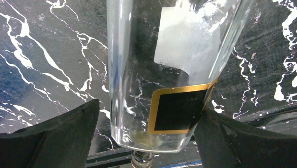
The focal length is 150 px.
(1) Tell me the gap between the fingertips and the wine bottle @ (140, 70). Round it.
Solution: Around 0.07 m to the wine bottle @ (140, 70).
